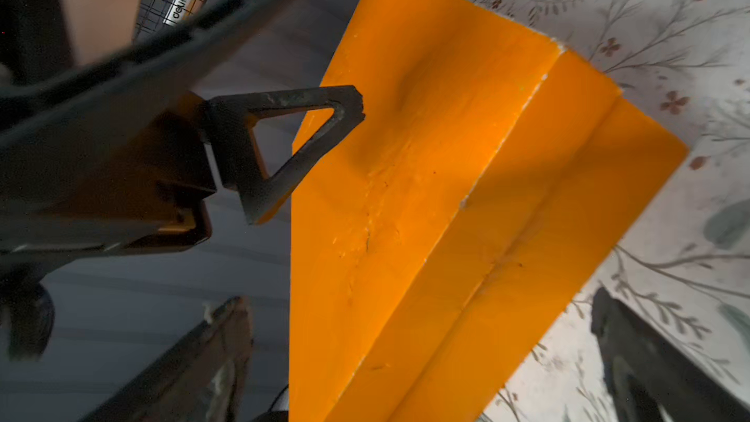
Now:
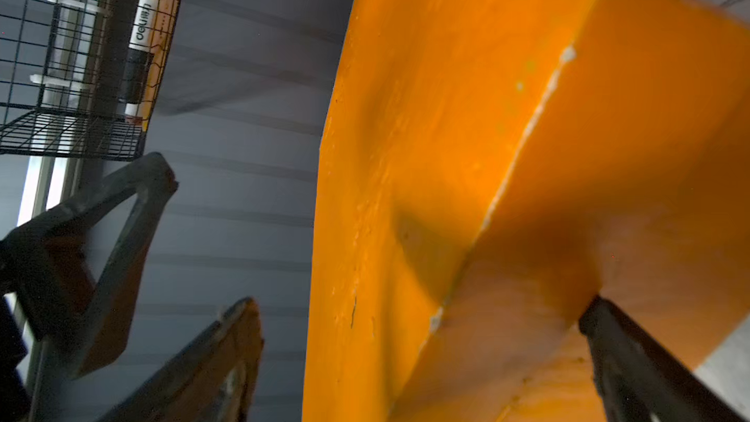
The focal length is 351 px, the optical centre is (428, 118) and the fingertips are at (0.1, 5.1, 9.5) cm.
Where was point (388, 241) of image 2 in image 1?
[409, 186]
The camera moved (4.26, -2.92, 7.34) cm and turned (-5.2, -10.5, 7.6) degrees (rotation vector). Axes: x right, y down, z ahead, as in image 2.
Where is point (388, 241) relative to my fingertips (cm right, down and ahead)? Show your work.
In image 1: (409, 186)
Lens distortion: small
Without the rotation = (409, 186) rotated by (5.2, 10.5, -7.6) degrees = (480, 152)
Parallax in x = 480 - 388 = 92 px
Pixels from centre = 480 - 428 = 52 px
Depth = (focal length * move right - pixels from centre * move ahead) / parallax = (351 * 4.26 - 52 * 7.34) / 92 = (1495.26 - 381.68) / 92 = 1113.58 / 92 = 12.1 cm
Right of the camera ~ -1.4 cm
Down from the camera ~ 4.0 cm
From the fingertips = (right, down, depth) - fingertips = (-1.4, 4.0, 12.1) - (0.1, 5.1, 9.5) = (-1.5, -1.1, 2.6) cm
Between the fingers? no
